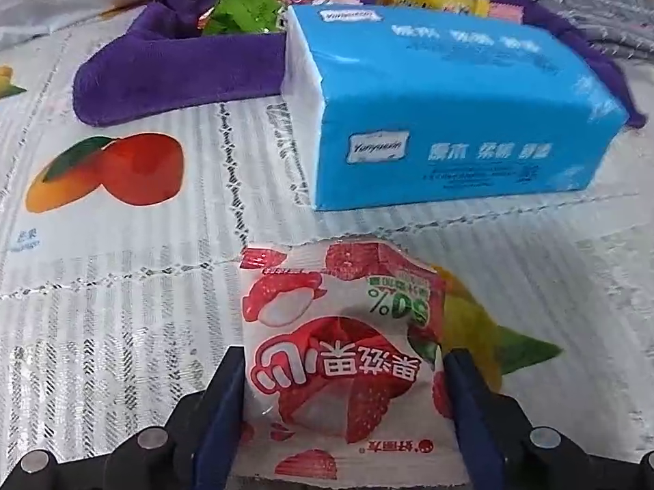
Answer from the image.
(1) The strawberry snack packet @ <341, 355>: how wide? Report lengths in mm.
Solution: 53 mm
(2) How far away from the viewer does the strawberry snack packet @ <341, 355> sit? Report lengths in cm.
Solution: 10.4 cm
